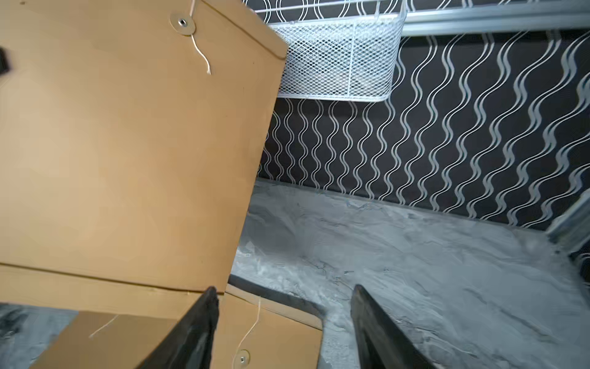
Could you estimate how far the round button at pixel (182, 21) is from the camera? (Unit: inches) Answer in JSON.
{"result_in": 7.8}
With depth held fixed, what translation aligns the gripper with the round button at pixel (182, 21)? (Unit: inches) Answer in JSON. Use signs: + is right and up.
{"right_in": -4.0, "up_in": 5.0}
